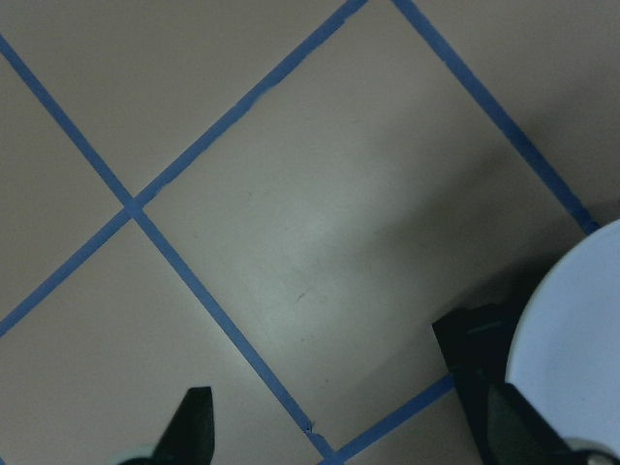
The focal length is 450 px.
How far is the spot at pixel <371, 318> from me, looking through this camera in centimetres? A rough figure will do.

31 cm

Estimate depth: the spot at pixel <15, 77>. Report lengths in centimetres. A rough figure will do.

34 cm

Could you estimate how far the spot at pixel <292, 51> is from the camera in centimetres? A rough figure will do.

30 cm

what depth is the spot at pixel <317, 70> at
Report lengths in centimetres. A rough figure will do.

30 cm

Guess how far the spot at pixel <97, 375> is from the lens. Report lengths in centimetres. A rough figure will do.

35 cm

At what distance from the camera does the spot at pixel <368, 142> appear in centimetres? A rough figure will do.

30 cm

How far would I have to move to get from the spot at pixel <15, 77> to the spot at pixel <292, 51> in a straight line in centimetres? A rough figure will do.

21 cm

